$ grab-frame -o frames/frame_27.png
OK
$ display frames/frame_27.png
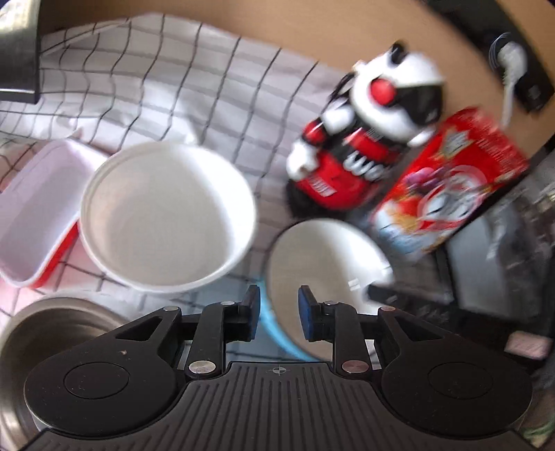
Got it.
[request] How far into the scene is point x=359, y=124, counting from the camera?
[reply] Point x=359, y=124 is at a depth of 0.222 m.
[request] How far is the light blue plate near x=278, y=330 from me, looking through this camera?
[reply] The light blue plate near x=278, y=330 sits 0.187 m from the camera.
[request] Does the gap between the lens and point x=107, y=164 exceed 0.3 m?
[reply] No.
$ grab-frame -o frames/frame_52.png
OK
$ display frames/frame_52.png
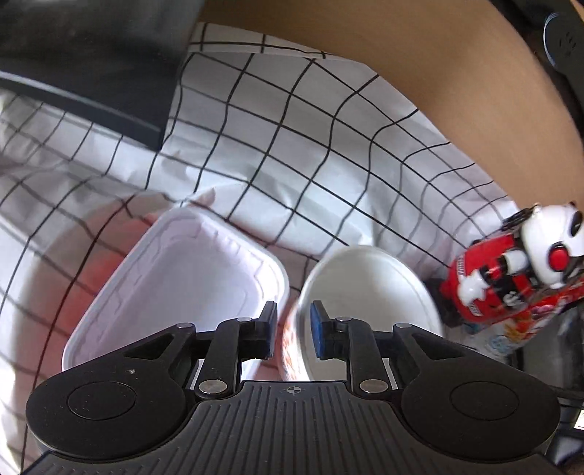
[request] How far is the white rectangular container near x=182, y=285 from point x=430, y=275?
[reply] In the real scene, the white rectangular container near x=182, y=285 and point x=430, y=275 are separated by 0.310 m, point to point.
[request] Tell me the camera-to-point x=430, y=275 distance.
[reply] Point x=430, y=275 lies at roughly 0.344 m from the camera.
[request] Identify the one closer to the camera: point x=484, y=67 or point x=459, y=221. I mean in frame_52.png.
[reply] Between point x=459, y=221 and point x=484, y=67, the nearer to the camera turns out to be point x=484, y=67.
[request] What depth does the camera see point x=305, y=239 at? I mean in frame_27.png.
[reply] Point x=305, y=239 sits 0.247 m from the camera.
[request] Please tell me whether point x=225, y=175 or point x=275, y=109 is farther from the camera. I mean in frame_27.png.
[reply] Seen from the camera, of point x=225, y=175 and point x=275, y=109 the further one is point x=275, y=109.
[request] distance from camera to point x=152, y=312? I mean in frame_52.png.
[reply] The depth of point x=152, y=312 is 0.190 m.
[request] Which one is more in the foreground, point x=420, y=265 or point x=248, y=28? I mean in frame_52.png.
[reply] Looking at point x=420, y=265 and point x=248, y=28, what sits nearer the lens is point x=248, y=28.
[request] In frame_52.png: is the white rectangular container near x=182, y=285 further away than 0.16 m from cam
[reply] Yes.
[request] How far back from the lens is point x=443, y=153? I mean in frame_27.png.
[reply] The range from the camera to point x=443, y=153 is 0.215 m.
